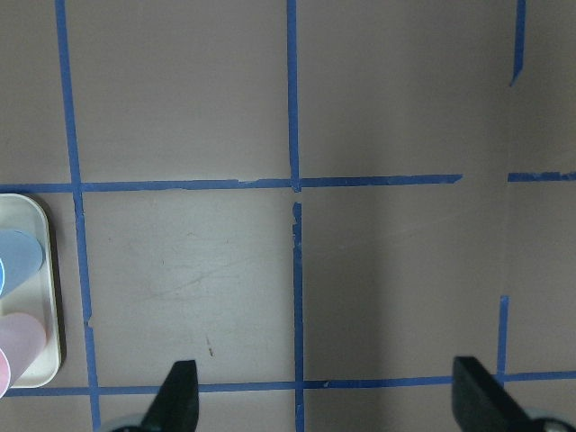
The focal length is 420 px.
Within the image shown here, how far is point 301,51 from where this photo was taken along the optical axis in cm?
44.1

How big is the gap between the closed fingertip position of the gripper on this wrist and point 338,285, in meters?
0.321

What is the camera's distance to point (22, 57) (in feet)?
1.425

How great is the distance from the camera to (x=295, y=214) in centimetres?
46.5

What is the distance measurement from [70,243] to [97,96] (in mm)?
164

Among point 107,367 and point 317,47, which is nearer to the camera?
point 317,47

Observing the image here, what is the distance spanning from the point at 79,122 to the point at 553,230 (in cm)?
54.0

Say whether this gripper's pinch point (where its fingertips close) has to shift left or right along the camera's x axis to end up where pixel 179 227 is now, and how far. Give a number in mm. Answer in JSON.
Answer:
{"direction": "left", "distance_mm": 137}

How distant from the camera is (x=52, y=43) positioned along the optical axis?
0.433 meters

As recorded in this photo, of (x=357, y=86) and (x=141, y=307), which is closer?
(x=357, y=86)

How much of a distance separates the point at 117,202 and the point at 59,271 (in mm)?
103

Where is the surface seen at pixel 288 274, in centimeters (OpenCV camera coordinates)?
(-0.4, 6.7, 47.4)

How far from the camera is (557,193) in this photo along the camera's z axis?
468mm

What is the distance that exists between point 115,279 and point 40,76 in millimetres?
232

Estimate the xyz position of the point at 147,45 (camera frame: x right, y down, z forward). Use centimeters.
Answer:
(-15.2, -17.8, 43.6)

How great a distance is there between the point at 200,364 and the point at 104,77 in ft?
1.101

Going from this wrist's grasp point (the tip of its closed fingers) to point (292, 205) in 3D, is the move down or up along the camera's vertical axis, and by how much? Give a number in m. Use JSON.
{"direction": "up", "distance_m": 0.069}

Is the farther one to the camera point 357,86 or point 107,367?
point 107,367

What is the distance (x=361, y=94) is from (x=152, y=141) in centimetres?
23.1

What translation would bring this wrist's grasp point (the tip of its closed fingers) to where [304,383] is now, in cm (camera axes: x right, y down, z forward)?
(0.3, 14.1, 33.3)

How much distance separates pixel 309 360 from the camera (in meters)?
0.489

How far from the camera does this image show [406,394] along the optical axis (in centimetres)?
49.8

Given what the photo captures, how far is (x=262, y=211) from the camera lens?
1.521 ft

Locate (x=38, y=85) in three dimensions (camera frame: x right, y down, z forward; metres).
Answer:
(-0.269, -0.137, 0.439)

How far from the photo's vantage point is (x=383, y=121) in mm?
453
